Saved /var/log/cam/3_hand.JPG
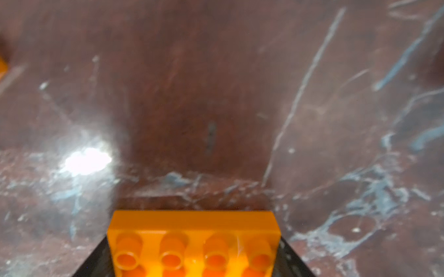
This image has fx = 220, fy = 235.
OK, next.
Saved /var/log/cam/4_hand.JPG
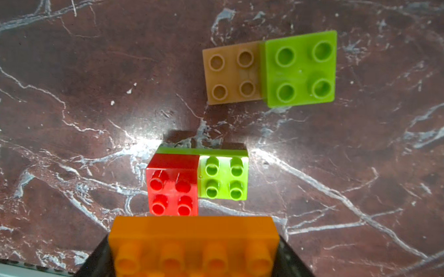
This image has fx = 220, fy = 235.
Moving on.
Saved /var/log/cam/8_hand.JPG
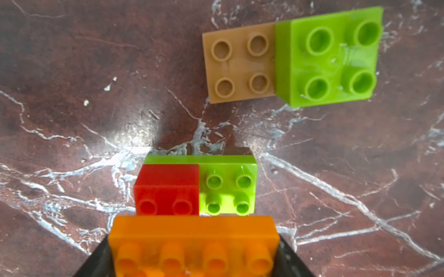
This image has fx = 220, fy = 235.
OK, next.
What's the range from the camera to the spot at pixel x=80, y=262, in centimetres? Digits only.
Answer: 15.7
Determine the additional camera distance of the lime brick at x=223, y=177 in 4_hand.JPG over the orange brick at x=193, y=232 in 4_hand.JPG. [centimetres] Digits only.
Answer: 6.8
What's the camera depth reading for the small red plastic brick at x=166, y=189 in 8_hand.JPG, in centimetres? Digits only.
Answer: 10.6
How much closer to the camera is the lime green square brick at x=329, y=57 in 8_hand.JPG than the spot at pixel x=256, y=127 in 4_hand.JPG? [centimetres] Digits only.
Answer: 6.6
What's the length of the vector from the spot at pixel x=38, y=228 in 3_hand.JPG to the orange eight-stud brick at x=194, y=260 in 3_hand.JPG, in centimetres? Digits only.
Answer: 6.6
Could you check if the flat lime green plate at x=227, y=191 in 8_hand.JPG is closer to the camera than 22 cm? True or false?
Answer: true
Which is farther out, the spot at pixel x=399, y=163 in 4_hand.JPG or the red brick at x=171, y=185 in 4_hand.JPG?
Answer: spot at pixel x=399, y=163 in 4_hand.JPG
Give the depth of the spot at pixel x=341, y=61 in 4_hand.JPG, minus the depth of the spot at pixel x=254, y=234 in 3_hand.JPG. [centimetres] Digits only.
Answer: 5.3
